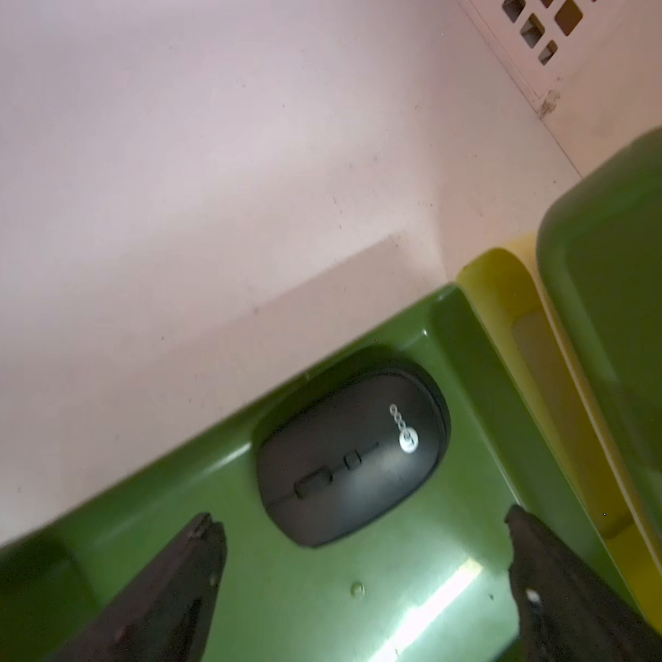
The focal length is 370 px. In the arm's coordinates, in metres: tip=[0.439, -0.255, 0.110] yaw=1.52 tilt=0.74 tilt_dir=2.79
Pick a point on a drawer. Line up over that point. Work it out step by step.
Drawer: at (316, 602)
Spot straight below the gripper: (318, 488)
Gap right in the picture ≈ 0.005 m
Gap up in the picture ≈ -0.052 m
Picture right, in the arm's axes = (cos(yaw), sin(yaw)) = (cos(1.52), sin(1.52)) = (0.051, 0.999)
Picture up, in the arm's axes = (-sin(yaw), cos(yaw)) = (-0.999, 0.051)
Move = gap right * picture right + gap up * picture up = 0.005 * (0.051, 0.999) + (-0.052) * (-0.999, 0.051) = (0.052, 0.002) m
New position = tip + move = (0.439, -0.255) + (0.052, 0.002) = (0.491, -0.253) m
Length of the move = sqrt(0.052^2 + 0.002^2) = 0.052 m
Lined up already (within 0.02 m)? 0.052 >= 0.02, so no
